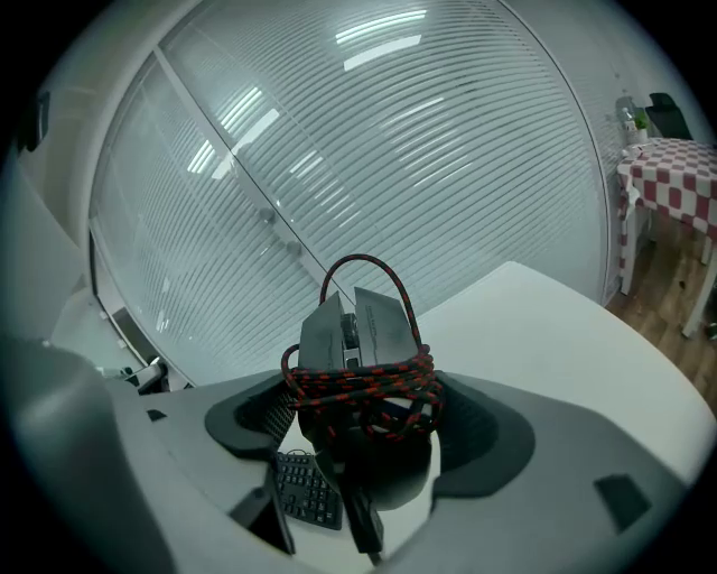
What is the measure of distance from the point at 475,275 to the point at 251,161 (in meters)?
0.680

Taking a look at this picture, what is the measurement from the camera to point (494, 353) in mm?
246

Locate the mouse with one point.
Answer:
[359,332]

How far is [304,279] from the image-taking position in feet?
1.494

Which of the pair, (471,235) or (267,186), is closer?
(267,186)

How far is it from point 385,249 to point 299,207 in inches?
9.25

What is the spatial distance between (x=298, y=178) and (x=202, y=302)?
55.0cm

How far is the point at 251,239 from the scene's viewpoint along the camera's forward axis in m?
0.408

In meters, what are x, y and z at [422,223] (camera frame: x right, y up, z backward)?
(0.157, 0.154, -0.390)

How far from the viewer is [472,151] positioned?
0.314 meters

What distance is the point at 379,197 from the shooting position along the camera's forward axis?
0.370 m

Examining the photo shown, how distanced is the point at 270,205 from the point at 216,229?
0.198 meters

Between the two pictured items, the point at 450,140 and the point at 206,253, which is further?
the point at 206,253

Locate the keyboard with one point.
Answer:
(308,488)

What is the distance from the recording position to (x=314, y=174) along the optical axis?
34.7cm

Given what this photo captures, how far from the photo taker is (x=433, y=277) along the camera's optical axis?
44.2 cm

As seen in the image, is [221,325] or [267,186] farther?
[221,325]

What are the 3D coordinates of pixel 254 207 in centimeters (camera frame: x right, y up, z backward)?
(-27.1, 20.3, -37.5)

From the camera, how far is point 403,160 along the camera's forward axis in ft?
1.099
